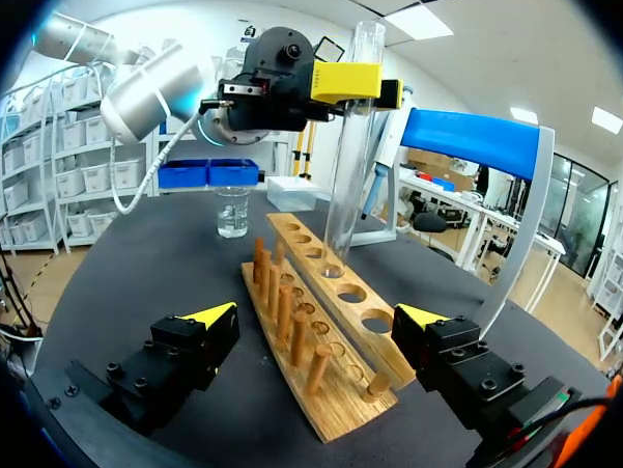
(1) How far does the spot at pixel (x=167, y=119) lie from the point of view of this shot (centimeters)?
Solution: 120.7 cm
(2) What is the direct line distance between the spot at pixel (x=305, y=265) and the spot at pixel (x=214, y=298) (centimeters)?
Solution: 13.9 cm
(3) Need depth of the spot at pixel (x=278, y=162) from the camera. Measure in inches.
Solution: 86.5 in
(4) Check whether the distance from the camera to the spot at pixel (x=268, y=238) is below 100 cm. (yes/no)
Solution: yes
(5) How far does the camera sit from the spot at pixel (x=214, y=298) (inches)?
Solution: 9.4 in
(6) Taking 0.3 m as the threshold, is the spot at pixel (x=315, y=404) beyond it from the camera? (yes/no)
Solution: no
